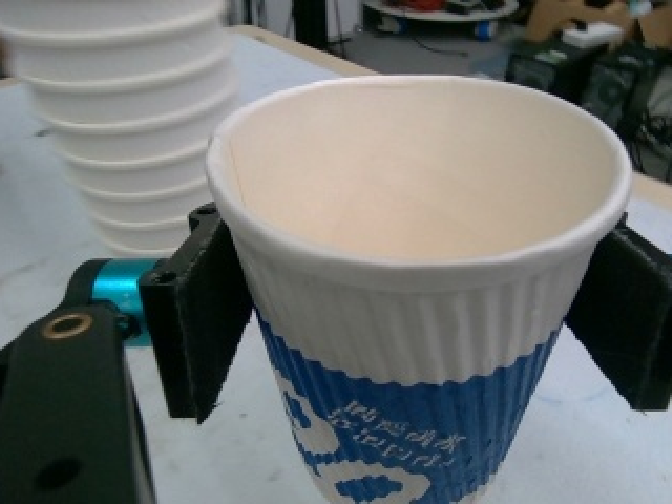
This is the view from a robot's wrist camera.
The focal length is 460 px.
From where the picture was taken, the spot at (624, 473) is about 18.0 centimeters away.
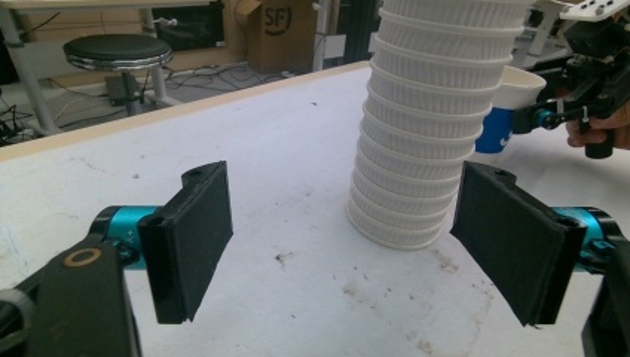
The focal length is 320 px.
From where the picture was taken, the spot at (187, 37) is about 246.3 centimeters away.
